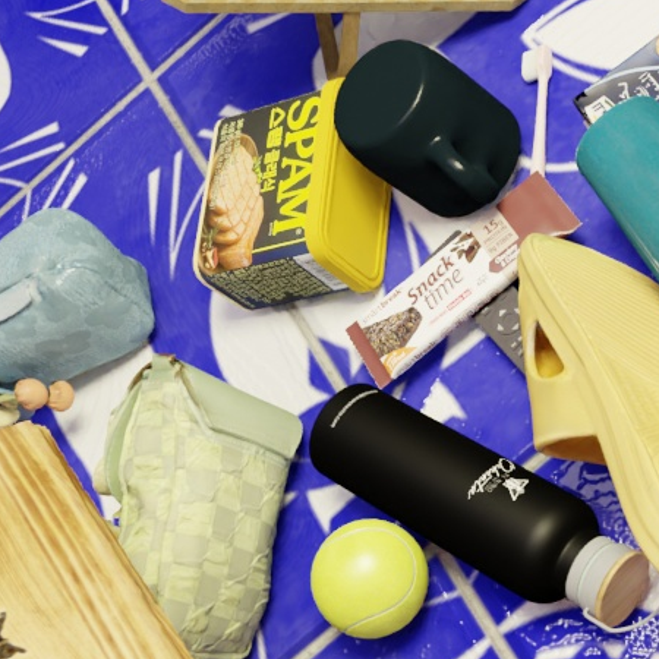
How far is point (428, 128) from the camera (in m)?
0.792
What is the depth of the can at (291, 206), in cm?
89.6
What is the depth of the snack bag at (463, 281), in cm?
82.3
